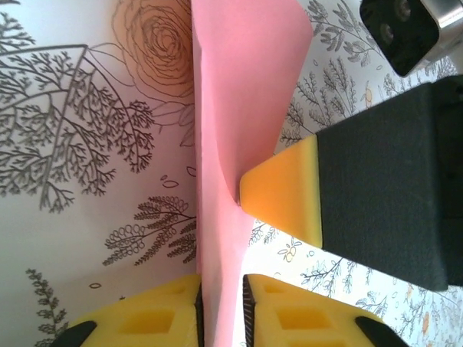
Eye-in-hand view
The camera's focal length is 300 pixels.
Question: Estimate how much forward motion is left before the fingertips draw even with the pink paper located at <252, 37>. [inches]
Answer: About 2.9 inches.

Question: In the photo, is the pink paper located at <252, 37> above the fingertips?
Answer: Yes.

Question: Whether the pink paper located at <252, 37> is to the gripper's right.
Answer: yes

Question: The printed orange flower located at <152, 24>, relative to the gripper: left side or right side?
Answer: Left, as far as I can tell.

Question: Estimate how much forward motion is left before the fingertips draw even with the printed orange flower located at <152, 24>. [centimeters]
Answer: Approximately 4.3 centimeters.

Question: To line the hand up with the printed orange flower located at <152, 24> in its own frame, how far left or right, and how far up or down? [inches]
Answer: It's 1.0 inches left and 2.9 inches up.

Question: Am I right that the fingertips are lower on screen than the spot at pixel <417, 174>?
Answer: Yes.

